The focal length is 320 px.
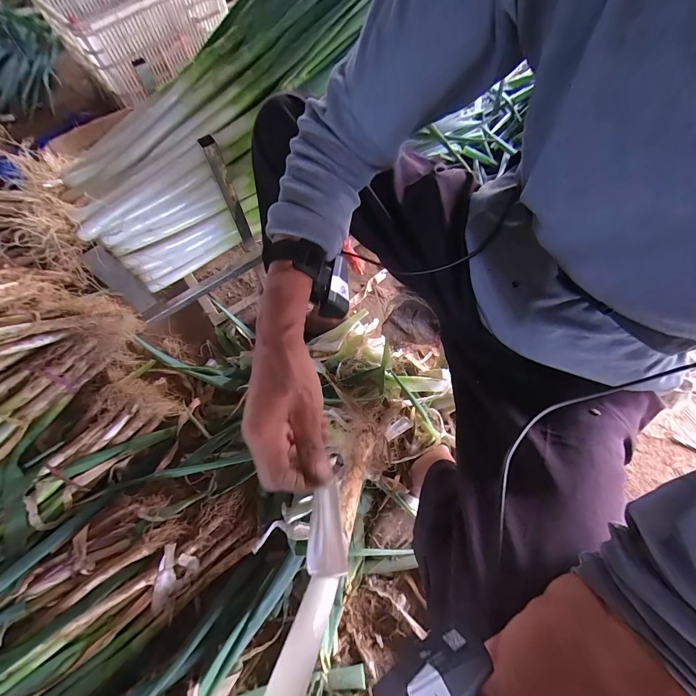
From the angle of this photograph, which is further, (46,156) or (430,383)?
(46,156)

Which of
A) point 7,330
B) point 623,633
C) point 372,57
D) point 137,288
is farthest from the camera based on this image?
point 7,330

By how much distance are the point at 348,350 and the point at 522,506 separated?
475 millimetres

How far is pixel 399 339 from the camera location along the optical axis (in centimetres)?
60.4

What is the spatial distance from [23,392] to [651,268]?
105.8cm

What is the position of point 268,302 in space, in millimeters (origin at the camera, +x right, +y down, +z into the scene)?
(-70, -41, 286)

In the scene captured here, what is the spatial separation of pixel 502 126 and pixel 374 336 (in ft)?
2.918

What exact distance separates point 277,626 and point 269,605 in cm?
6.8

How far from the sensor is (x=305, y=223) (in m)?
0.309

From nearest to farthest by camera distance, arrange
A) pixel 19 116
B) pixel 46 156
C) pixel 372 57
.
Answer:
pixel 372 57 < pixel 46 156 < pixel 19 116

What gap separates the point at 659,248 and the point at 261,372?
306 mm

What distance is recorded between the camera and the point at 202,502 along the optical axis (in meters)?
0.708

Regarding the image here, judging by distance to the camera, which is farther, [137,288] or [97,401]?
[97,401]

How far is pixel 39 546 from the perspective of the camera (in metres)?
0.647

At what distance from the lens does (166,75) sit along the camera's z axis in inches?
52.99

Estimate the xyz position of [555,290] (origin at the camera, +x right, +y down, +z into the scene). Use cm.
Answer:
(22.2, -6.1, 34.3)

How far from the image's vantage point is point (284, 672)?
201mm

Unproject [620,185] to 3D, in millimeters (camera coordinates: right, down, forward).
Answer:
(182, -109, 214)

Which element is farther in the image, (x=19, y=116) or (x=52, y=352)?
(x=19, y=116)

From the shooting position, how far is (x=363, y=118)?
0.933 feet

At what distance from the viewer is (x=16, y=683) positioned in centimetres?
58.4

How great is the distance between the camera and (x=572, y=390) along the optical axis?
35.5 cm

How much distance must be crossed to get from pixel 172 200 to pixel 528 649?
715mm
